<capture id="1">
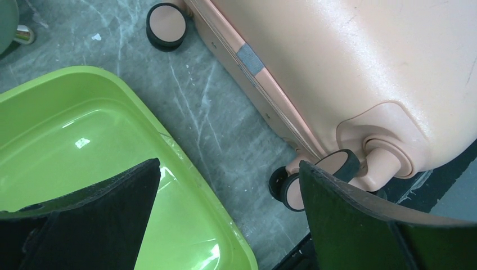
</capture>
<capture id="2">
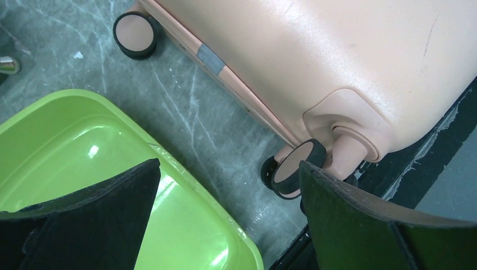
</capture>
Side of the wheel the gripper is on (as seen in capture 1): right
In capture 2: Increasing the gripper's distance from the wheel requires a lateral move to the right.
